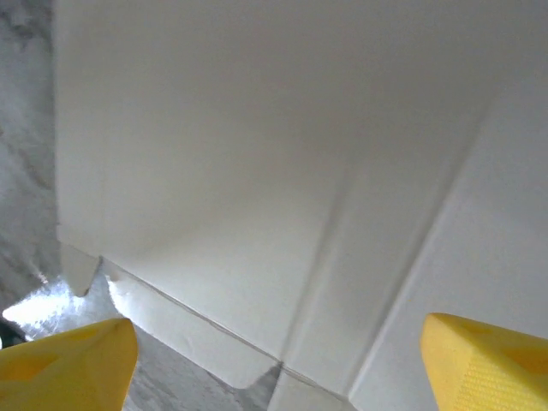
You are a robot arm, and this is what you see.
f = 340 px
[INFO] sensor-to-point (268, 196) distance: 16.6 centimeters
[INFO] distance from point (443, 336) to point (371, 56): 10.3 centimeters
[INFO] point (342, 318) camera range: 16.8 centimeters
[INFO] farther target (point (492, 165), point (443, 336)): Point (492, 165)
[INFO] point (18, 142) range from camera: 23.6 centimeters
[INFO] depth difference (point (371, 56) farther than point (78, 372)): 6.0 centimeters
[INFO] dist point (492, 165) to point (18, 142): 28.9 centimeters
